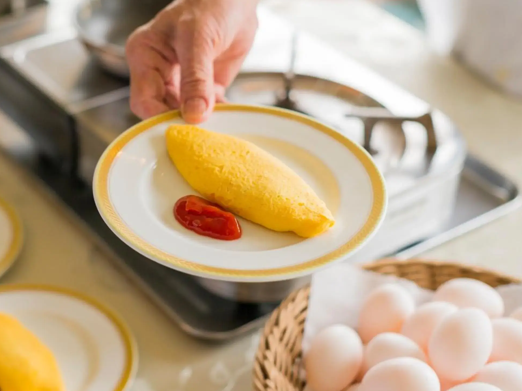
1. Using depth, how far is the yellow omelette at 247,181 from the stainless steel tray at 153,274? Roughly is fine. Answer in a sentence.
The stainless steel tray at 153,274 lies at a distance from the yellow omelette at 247,181 of about 0.19 meters.
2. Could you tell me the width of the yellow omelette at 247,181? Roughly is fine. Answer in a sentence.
From the image, the width of the yellow omelette at 247,181 is estimated at 0.06 meters.
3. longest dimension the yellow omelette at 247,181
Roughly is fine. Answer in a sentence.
In the real world, the longest dimension of the yellow omelette at 247,181 is about 0.16 meters.
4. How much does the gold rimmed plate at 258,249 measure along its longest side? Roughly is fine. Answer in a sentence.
The physical length of the gold rimmed plate at 258,249 comes to roughly 0.25 meters.
